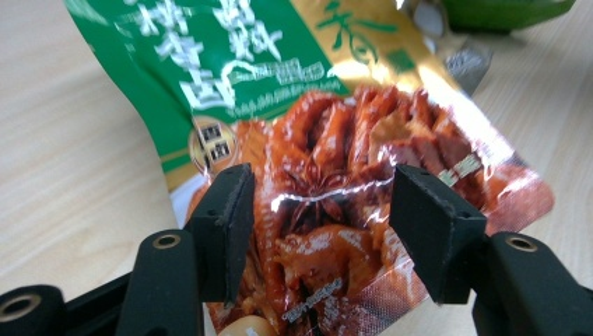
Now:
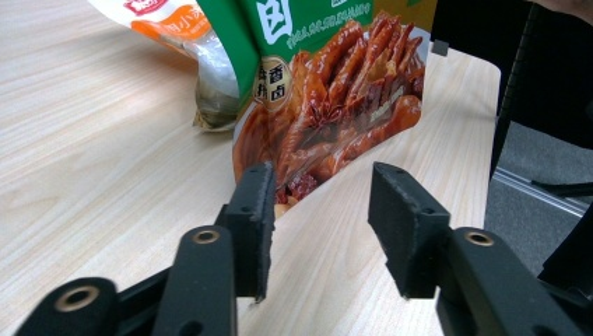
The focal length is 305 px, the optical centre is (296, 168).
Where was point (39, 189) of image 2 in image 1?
[113, 229]
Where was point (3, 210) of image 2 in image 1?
[73, 258]
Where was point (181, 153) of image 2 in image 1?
hidden
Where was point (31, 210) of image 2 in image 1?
[102, 260]
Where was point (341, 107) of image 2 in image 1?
moved
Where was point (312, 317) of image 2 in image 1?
out of view
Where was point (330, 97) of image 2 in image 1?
moved
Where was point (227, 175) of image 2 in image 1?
hidden
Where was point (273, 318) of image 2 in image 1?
out of view
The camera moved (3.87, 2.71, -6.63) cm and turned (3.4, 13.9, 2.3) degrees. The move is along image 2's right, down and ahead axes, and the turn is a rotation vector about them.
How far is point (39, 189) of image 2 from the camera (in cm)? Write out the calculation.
Match in image 1: (113, 229)
Lens distortion: small
Corrected for the turn = (113, 229) rotated by (-3.4, -13.9, -2.3) degrees = (-8, 274)
Parallax in y = 274 - 189 = 85 px
Pixels from centre = 274 - 168 = 106 px
Depth = (focal length * move down - pixels from centre * move ahead) / parallax = (305 * 2.71 - 106 * (-6.63)) / 85 = (826.55 - (-702.78)) / 85 = 1529.33 / 85 = 18.0 cm
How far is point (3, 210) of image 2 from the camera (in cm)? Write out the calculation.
Match in image 1: (73, 258)
Lens distortion: small
Corrected for the turn = (73, 258) rotated by (-3.4, -13.9, -2.3) degrees = (-71, 318)
Parallax in y = 318 - 210 = 108 px
Pixels from centre = 318 - 168 = 150 px
Depth = (focal length * move down - pixels from centre * move ahead) / parallax = (305 * 2.71 - 150 * (-6.63)) / 108 = (826.55 - (-994.5)) / 108 = 1821.05 / 108 = 16.9 cm
